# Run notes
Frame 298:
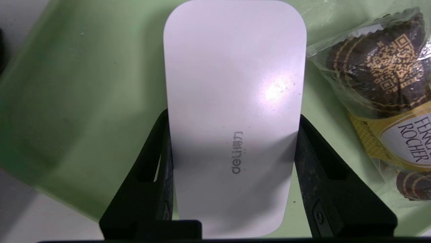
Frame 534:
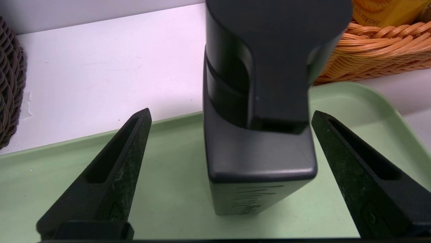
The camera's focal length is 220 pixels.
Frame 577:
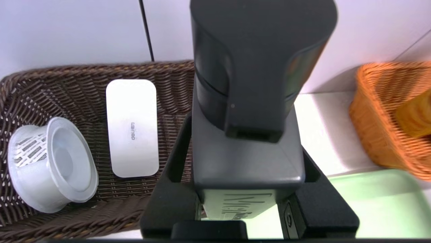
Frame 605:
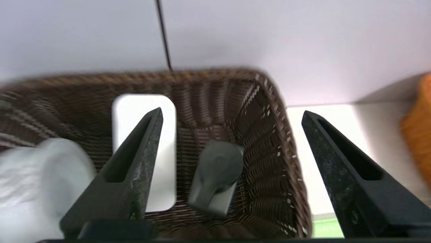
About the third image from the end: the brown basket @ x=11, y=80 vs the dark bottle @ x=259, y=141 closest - the dark bottle
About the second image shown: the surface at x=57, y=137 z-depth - 18.8cm
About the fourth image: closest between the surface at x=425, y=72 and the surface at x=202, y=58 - the surface at x=202, y=58
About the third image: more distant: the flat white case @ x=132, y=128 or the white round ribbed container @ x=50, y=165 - the flat white case
